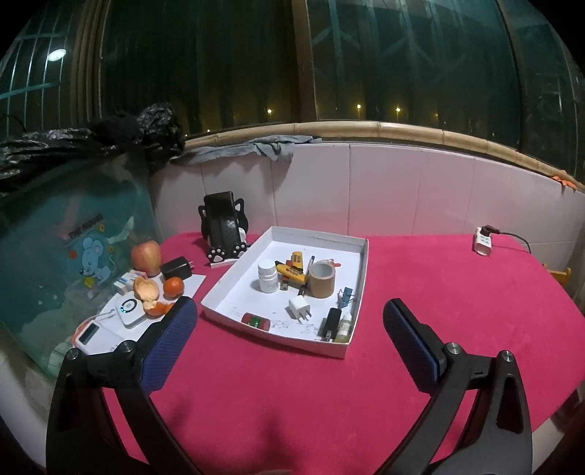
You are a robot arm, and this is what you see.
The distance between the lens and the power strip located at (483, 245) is 45 cm.
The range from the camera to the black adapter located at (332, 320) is 32 cm.
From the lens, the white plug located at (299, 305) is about 36 cm away.
